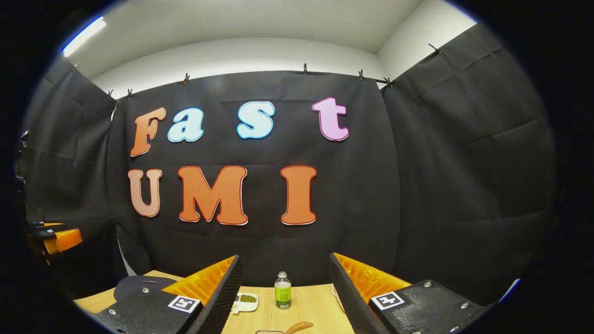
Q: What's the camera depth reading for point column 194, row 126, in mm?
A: 848 millimetres
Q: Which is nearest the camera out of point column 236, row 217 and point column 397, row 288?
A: point column 397, row 288
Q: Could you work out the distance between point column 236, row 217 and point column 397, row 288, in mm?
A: 808 millimetres
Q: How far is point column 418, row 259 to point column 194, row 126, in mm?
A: 1404 millimetres
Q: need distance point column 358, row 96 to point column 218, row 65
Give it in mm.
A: 1278 millimetres
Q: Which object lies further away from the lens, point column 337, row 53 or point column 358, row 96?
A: point column 337, row 53
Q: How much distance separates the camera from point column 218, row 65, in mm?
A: 1326 millimetres
